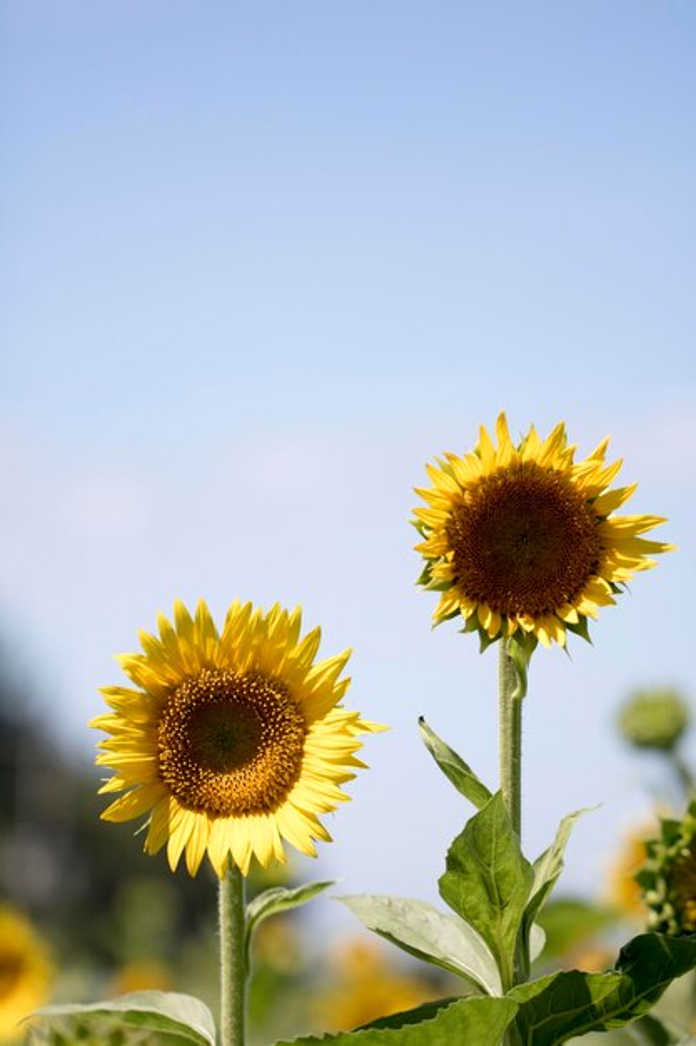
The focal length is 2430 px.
Along the viewing direction, how far away is the brown flower center at pixel (523, 542)? (Unit: centimeters) 166
Ignore everything else; how wide is the yellow sunflower at pixel (231, 739)? (Unit: centimeters) 18
is the brown flower center at pixel (523, 542) thinner than 20 centimeters across yes
Estimate how far from the lens the yellow sunflower at pixel (231, 739) is. (Unit: centimeters) 162
